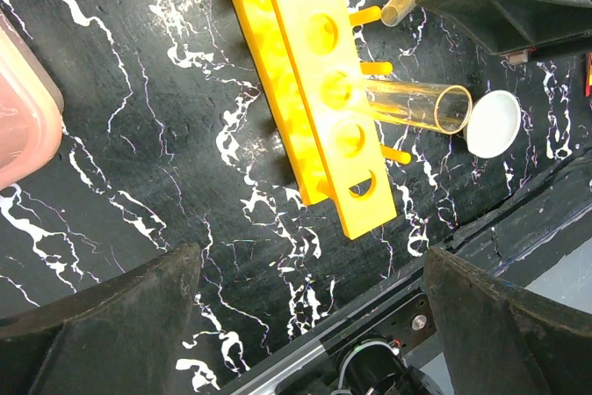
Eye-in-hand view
Operator: What is the forward (approach-axis) distance from the jaw tips to the beige bin at 6,98, in cm? Reply in plain English.
Robot: Along the gripper's pointing direction, the beige bin at 6,98 lies ahead of the fingertips by 4.3cm.
Operator: By how much, and which way, is the beige bin at 6,98 off to the side of the gripper, in cm? Reply in plain English.
Robot: The arm's lateral step to align the jaws with the beige bin at 6,98 is 11.8cm to the left.
